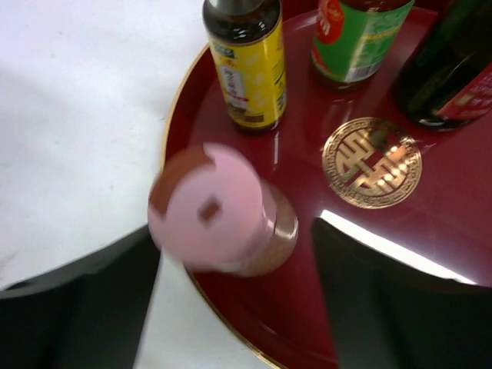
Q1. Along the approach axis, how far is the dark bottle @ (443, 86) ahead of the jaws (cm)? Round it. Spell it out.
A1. Eight centimetres

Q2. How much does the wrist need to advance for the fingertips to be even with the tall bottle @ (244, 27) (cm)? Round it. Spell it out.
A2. Six centimetres

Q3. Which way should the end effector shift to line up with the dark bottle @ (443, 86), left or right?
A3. Right

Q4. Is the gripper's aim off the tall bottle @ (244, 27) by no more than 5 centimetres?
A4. No

